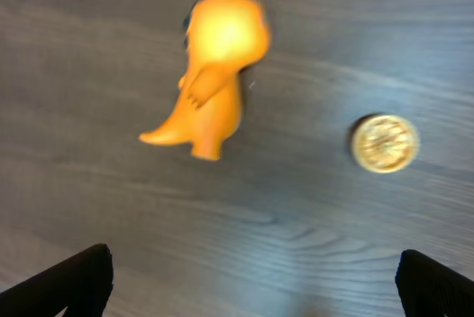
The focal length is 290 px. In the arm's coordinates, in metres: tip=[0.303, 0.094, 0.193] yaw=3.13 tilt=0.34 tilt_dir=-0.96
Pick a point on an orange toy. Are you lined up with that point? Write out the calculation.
Orange toy: at (229, 32)
Going straight down, the gripper lands at: (297, 154)
Gap right in the picture ≈ -0.053 m
Gap up in the picture ≈ 0.103 m
Picture right, in the arm's axes = (cos(yaw), sin(yaw)) = (cos(3.13), sin(3.13)) = (-1.000, 0.012)
Picture up, in the arm's axes = (-sin(yaw), cos(yaw)) = (-0.012, -1.000)
Move = gap right × picture right + gap up × picture up = -0.053 × (-1.000, 0.012) + 0.103 × (-0.012, -1.000) = (0.052, -0.104) m
Target = tip + move = (0.303, 0.094) + (0.052, -0.104) = (0.355, -0.010) m
Length of the move = √(0.052² + (-0.104)²) = 0.116 m
Lined up (within 0.02 m)? 0.116 ≥ 0.02, so no
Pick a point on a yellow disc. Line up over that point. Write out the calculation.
Yellow disc: at (385, 137)
Going straight down, the gripper lands at: (297, 154)
Gap right in the picture ≈ 0.075 m
Gap up in the picture ≈ 0.023 m
Picture right, in the arm's axes = (cos(yaw), sin(yaw)) = (cos(3.13), sin(3.13)) = (-1.000, 0.012)
Picture up, in the arm's axes = (-sin(yaw), cos(yaw)) = (-0.012, -1.000)
Move = gap right × picture right + gap up × picture up = 0.075 × (-1.000, 0.012) + 0.023 × (-0.012, -1.000) = (-0.075, -0.022) m
Target = tip + move = (0.303, 0.094) + (-0.075, -0.022) = (0.228, 0.072) m
Length of the move = √((-0.075)² + (-0.022)²) = 0.078 m
Lined up to begin with (within 0.02 m)? 0.078 ≥ 0.02, so no
